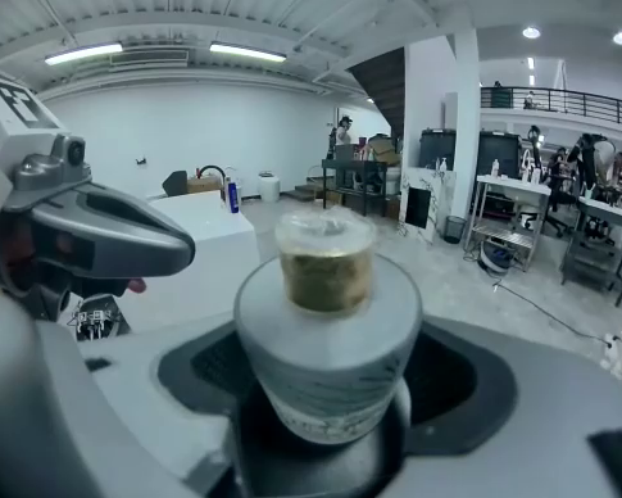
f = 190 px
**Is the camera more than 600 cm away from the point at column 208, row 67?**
No.

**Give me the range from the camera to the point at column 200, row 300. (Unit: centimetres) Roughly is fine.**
It's 97 cm away.

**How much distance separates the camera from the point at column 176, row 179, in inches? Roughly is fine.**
Looks like 95 in.

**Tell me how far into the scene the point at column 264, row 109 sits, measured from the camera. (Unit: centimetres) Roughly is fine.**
Roughly 346 cm from the viewpoint.

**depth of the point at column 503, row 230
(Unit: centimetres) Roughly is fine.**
Its depth is about 147 cm.

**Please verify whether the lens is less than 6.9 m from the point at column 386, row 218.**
Yes.

